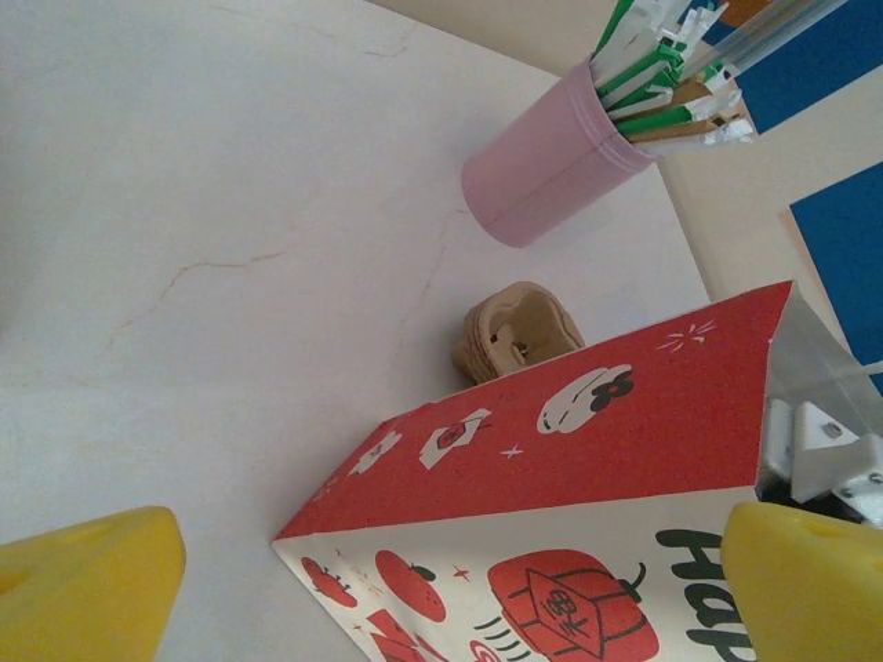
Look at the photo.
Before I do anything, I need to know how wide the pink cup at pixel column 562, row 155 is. Approx. 96 millimeters.
